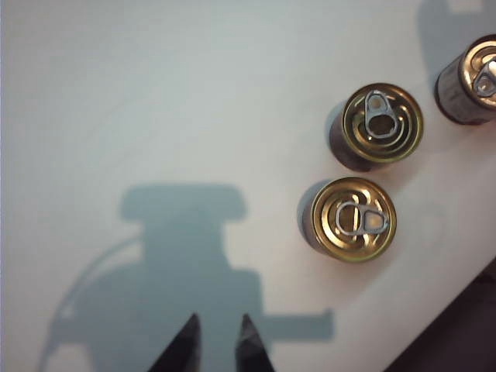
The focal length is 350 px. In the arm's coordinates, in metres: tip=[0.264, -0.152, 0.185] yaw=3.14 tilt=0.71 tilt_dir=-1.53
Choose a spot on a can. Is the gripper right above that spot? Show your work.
Can: at (377, 128)
Where the gripper would land: (247, 287)
Error right in the image ≈ 0.084 m
Error up in the image ≈ 0.104 m
Image right, in the arm's axes = (cos(yaw), sin(yaw)) = (cos(3.14), sin(3.14)) = (-1.000, 0.002)
Image up, in the arm's axes = (-sin(yaw), cos(yaw)) = (-0.002, -1.000)
Move = error right * image right + error up * image up = 0.084 * (-1.000, 0.002) + 0.104 * (-0.002, -1.000) = (-0.084, -0.104) m
Target = tip + move = (0.264, -0.152) + (-0.084, -0.104) = (0.180, -0.256) m
Length of the move = sqrt((-0.084)^2 + (-0.104)^2) = 0.134 m
Lined up (within 0.02 m)? 0.134 >= 0.02, so no
